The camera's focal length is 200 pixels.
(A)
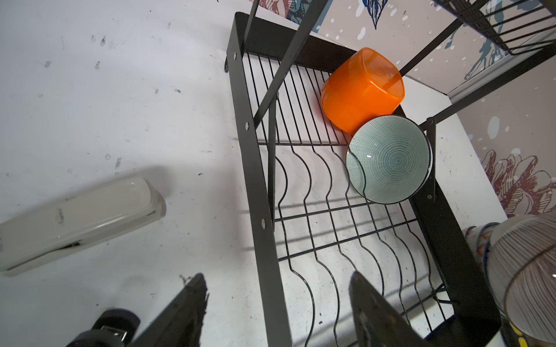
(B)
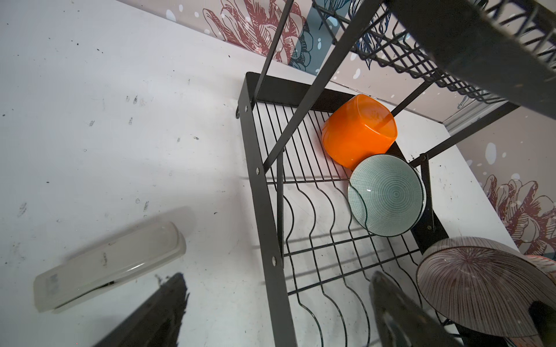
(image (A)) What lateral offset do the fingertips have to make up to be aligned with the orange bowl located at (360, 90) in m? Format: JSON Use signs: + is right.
{"right_m": 0.121}
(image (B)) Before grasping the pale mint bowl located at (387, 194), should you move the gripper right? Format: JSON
{"answer": true}
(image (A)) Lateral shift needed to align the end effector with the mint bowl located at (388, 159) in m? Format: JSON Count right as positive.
{"right_m": 0.162}
